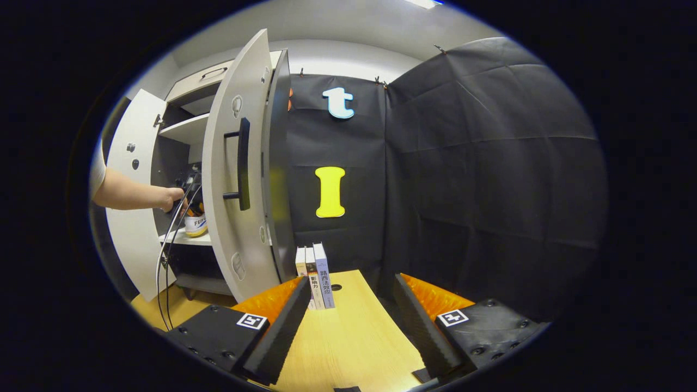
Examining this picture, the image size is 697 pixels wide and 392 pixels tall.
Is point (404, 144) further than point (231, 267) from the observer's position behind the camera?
Yes

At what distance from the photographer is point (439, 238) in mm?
724

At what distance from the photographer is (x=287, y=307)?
8.8cm

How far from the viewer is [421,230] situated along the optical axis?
83.6cm

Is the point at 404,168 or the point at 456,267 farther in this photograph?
the point at 404,168

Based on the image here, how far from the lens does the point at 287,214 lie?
0.66 metres

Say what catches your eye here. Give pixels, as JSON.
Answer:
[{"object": "wooden counter", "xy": [348, 337]}]

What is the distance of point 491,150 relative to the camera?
453 millimetres

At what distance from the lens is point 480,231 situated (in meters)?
0.53

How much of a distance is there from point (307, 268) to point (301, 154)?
2.130 feet

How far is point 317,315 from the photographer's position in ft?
1.59

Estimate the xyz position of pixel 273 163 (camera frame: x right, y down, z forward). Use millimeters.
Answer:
(-218, -122, 461)

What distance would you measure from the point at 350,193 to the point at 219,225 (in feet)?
2.79

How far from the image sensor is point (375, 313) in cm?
48.0

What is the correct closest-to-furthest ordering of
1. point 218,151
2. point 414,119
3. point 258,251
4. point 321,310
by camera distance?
point 218,151, point 258,251, point 321,310, point 414,119

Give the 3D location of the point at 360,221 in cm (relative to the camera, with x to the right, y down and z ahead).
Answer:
(6.9, 14.8, 103.6)

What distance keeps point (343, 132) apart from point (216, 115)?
0.88 m

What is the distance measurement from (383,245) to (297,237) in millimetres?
562
